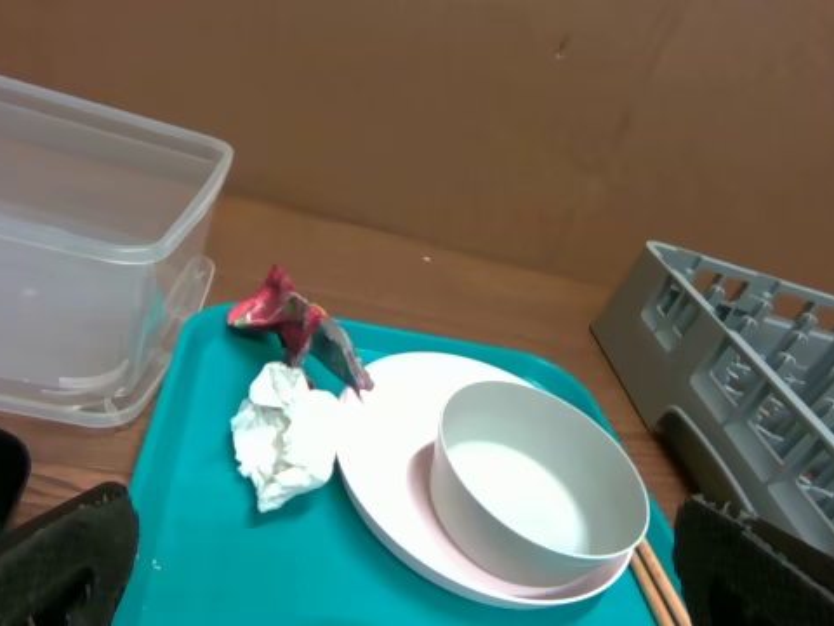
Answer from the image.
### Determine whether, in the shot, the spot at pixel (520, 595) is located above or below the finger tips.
below

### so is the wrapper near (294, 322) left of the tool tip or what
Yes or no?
yes

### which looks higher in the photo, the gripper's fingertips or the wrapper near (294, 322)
the wrapper near (294, 322)

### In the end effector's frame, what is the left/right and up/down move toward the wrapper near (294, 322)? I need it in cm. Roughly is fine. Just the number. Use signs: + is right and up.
[-6, -7]

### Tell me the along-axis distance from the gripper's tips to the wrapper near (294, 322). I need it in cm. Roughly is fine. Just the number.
22

